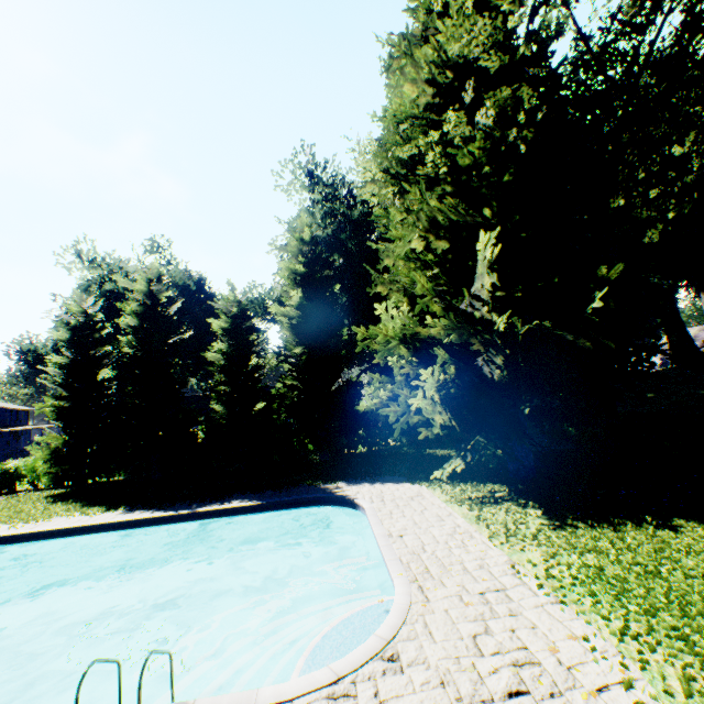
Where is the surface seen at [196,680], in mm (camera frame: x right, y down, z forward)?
(-3306, 6974, 7477)

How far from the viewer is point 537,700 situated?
4230mm

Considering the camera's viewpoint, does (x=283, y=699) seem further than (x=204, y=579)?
No

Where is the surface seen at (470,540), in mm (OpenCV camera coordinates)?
(2963, 4727, 8820)

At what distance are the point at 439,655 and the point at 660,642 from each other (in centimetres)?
305

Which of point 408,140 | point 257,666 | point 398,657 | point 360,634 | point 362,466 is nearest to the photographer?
point 398,657

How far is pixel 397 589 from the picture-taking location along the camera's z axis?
688 centimetres

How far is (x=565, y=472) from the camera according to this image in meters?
14.0

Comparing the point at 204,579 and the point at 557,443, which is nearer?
the point at 204,579

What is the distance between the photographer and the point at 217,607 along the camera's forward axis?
11.0 meters

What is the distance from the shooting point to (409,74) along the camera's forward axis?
47.2 ft

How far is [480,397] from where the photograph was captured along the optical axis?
1259 centimetres

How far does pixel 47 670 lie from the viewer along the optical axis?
9.21m

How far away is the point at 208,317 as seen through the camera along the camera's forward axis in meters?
42.1

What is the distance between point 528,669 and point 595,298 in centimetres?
899

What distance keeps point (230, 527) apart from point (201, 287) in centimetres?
3501

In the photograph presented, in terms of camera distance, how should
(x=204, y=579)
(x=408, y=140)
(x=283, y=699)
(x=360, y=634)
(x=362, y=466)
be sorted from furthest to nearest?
(x=362, y=466), (x=408, y=140), (x=204, y=579), (x=360, y=634), (x=283, y=699)

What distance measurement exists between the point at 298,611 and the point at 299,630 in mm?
2764

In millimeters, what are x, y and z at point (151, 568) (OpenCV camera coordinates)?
(-7753, 8347, 13594)

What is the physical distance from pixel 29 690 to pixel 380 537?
9243 mm

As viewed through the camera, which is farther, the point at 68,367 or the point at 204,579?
the point at 68,367

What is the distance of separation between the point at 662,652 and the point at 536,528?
4.42 metres

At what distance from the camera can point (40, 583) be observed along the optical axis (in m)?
13.2
